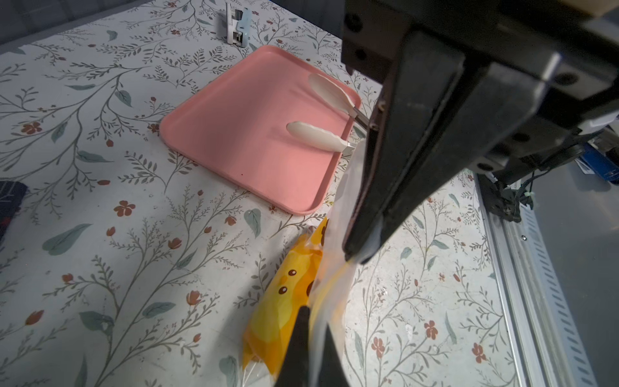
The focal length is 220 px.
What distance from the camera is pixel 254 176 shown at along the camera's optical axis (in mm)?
275

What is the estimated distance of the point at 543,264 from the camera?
1.195 ft

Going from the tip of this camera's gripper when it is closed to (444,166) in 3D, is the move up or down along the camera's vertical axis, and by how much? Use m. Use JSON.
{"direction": "up", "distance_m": 0.058}

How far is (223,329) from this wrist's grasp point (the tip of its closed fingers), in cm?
13.5

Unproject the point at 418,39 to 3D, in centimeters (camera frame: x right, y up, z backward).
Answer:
(3.3, 4.4, -6.6)

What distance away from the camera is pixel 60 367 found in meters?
0.151

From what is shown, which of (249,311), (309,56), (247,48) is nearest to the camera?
(249,311)

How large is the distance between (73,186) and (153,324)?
5.90 inches

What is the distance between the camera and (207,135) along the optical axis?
0.285m

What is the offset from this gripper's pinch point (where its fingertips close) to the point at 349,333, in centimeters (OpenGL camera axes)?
(4.0, -8.3, -12.4)

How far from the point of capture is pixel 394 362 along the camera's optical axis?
0.218 meters

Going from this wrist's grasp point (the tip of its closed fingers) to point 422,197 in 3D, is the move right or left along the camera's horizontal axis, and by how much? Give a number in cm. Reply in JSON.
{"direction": "right", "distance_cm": 3.8}

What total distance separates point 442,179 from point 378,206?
0.022 m

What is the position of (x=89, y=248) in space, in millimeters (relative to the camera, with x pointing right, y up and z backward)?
(-192, -45, -189)

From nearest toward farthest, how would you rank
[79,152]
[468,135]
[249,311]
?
1. [468,135]
2. [249,311]
3. [79,152]

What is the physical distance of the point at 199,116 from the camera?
29.7 cm

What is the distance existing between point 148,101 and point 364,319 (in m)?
0.365

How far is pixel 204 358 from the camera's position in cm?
17.6

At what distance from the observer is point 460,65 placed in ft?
0.211

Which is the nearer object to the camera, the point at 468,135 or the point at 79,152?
the point at 468,135

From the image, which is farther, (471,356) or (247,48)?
(247,48)

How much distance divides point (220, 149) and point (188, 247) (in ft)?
0.400

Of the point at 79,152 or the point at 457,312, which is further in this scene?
the point at 457,312

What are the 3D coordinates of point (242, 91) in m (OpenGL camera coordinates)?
(-0.108, 0.154, -0.350)

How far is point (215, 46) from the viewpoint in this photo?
391 millimetres

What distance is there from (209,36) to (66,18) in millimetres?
201

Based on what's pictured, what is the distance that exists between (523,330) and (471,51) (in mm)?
386
